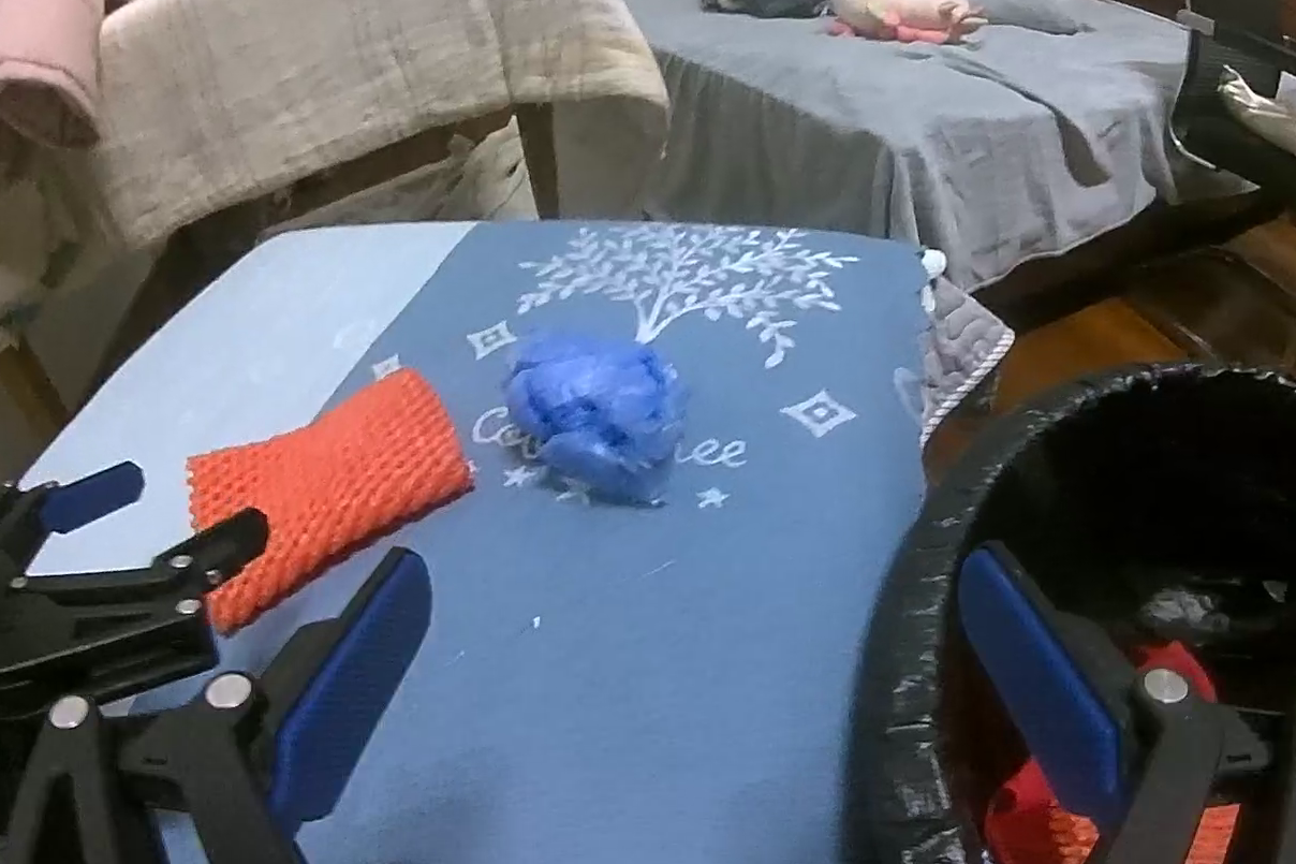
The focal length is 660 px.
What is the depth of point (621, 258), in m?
0.42
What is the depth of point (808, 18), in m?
1.38
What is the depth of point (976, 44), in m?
1.06
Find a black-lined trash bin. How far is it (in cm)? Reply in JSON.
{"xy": [1125, 523], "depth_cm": 28.4}
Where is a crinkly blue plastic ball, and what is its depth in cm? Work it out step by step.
Location: (601, 407)
Edge pixels: (572, 479), (616, 341)
Size in pixels = √((616 − 572)² + (479 − 341)²) = 145 px
Actual size ≈ 6.2 cm
Distance from the camera = focal length × actual size ÷ size in pixels = 660 × 6.2 ÷ 145 = 28.2 cm
